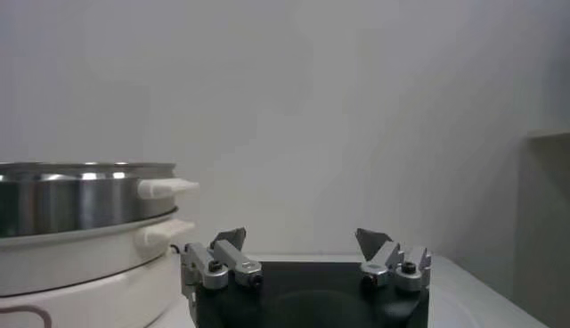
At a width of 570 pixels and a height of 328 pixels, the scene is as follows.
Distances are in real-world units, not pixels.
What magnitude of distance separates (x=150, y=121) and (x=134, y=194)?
445 millimetres

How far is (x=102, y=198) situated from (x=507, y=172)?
0.834 metres

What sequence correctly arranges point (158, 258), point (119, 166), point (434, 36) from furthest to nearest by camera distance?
point (434, 36) → point (158, 258) → point (119, 166)

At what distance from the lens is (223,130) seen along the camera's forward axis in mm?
731

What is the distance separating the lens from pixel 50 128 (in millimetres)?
759

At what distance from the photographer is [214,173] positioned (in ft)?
2.405

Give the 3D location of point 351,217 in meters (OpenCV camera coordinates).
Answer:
(0.155, 0.129, 0.716)

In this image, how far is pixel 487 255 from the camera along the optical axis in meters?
0.712

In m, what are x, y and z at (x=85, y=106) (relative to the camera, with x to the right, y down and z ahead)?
(-0.530, -0.153, 0.753)

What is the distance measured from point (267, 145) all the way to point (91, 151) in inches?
18.20

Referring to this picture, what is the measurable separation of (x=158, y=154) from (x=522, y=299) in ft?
3.211

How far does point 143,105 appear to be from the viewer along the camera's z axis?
0.744 meters

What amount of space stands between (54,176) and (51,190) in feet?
0.048

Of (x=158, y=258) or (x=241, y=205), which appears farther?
(x=241, y=205)

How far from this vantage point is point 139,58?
744 mm

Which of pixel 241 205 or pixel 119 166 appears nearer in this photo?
pixel 119 166

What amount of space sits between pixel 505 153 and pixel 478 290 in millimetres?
375

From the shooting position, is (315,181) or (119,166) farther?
(315,181)

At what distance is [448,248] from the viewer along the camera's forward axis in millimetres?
713

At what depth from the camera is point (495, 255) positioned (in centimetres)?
71.2

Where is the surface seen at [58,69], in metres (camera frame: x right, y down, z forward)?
(-0.602, -0.249, 0.756)

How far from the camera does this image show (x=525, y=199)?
70.7cm

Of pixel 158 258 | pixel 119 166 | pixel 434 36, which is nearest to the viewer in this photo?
pixel 119 166
